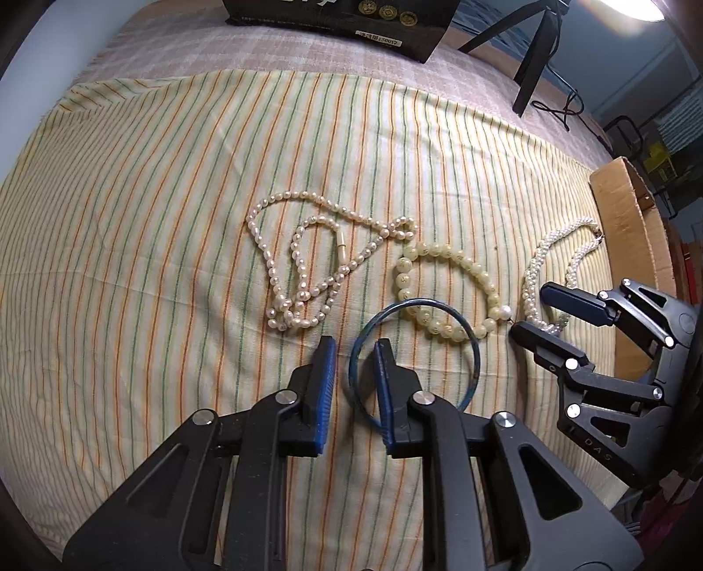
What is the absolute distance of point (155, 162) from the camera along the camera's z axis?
0.382 ft

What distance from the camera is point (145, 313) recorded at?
10.0 cm

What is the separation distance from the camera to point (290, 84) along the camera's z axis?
0.153 m

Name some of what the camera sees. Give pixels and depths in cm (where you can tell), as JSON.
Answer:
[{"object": "beaded bracelet", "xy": [479, 277]}, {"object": "striped cloth", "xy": [154, 220], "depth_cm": 11.0}, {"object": "bangle", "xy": [474, 344]}, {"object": "thin pearl necklace", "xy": [281, 281]}]

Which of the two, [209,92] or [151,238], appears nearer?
[151,238]

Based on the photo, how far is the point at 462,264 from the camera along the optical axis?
14.4 centimetres

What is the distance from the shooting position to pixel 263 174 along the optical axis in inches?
5.17

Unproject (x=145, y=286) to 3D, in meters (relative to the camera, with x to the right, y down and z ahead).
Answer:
(-0.099, 0.005, 0.102)

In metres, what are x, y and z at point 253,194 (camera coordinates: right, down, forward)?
(-0.050, -0.042, 0.127)

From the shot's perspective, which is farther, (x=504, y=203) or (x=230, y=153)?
(x=504, y=203)

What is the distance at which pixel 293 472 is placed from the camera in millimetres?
100

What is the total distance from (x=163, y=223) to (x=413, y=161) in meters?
0.148

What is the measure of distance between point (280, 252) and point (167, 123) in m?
0.123

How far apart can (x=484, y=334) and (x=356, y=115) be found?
156 millimetres

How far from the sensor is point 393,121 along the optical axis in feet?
0.532

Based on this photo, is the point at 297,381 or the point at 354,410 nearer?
the point at 297,381

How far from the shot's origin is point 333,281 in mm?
126

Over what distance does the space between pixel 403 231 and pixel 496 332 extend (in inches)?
3.15
